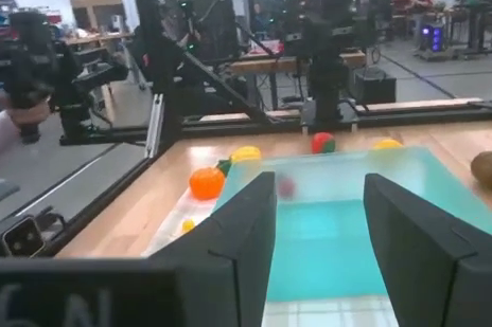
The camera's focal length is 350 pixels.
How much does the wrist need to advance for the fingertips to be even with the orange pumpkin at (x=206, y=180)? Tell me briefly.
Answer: Looks like 34.5 centimetres.
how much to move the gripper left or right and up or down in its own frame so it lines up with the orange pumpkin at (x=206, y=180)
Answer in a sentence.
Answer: Go 13.3 centimetres to the left and 17.8 centimetres down.
